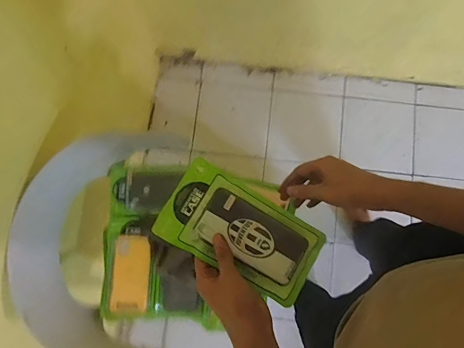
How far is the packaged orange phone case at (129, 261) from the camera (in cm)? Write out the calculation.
Edge pixels: (128, 215), (124, 318)
Real size ≈ 22.3 cm
Size in the image = sqrt((128 - 124)^2 + (318 - 215)^2) = 103 px
Focal length ≈ 370 px
Depth = focal length * real size / size in the image = 370 * 22.3 / 103 = 80.1 cm
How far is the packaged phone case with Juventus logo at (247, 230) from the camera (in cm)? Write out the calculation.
Edge pixels: (170, 195), (310, 271)
Real size ≈ 20.7 cm
Size in the image = sqrt((310 - 170)^2 + (271 - 195)^2) = 159 px
Depth = focal length * real size / size in the image = 370 * 20.7 / 159 = 48.2 cm
